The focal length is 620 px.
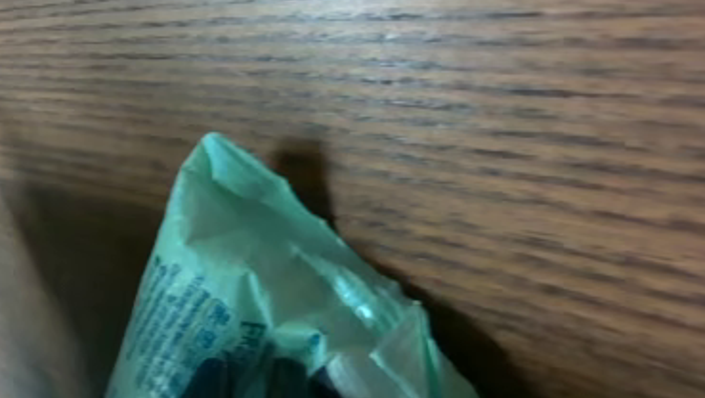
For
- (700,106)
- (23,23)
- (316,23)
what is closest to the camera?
(700,106)

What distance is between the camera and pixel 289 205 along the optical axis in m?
0.095

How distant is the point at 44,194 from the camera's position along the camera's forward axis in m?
0.142

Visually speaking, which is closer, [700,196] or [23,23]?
[700,196]

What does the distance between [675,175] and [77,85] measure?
108mm

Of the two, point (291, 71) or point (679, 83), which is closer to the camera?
point (679, 83)

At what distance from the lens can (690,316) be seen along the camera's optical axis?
76 millimetres

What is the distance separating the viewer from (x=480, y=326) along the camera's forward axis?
0.090 m

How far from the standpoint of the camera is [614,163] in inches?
2.97

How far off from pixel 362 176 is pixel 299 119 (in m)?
0.014

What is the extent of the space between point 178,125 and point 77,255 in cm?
5.3

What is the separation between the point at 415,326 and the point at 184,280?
0.107 ft

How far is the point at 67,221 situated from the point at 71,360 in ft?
0.133

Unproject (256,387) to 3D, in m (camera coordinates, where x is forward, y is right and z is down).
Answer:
(0.087, -0.014, 0.026)

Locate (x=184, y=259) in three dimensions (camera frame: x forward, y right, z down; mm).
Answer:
(87, -24, 9)

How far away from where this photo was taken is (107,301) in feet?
0.454

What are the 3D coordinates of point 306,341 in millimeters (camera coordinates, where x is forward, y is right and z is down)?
(84, -6, 19)

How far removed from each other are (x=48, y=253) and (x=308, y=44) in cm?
9.7

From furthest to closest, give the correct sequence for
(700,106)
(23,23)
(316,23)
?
(23,23) > (316,23) > (700,106)

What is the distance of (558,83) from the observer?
76mm

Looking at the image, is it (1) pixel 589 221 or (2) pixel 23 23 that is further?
(2) pixel 23 23

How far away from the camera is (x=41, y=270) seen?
0.153 meters

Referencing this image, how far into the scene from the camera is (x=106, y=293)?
138 mm
